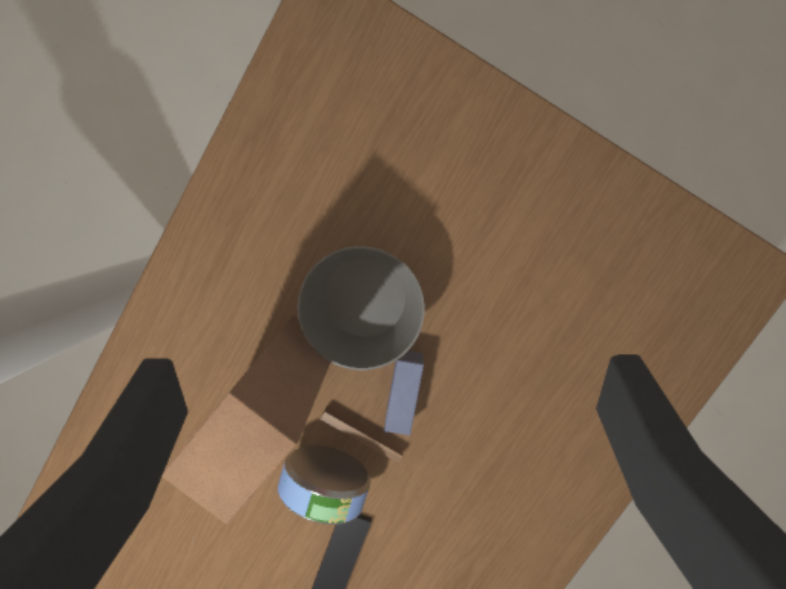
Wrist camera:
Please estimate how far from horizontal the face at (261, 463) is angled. 0 deg.
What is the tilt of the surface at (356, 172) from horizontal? 0 deg.
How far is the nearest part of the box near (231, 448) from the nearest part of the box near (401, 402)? 2.4 inches.
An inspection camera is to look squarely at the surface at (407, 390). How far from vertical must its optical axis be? 0 deg.
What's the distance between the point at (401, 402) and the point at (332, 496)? 4.1 inches.
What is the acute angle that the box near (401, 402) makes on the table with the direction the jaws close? 80 deg.
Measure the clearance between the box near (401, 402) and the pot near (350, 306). 0.4 inches.
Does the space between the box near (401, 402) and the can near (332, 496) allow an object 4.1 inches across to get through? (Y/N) N.
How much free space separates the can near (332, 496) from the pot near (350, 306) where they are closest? 4.2 inches.
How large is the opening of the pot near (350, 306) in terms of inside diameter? 4.2 inches.
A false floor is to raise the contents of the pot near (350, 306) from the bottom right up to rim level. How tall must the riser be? 2.0 inches.
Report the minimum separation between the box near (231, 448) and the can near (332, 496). 1.4 inches.
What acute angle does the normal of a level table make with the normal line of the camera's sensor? 11 deg.
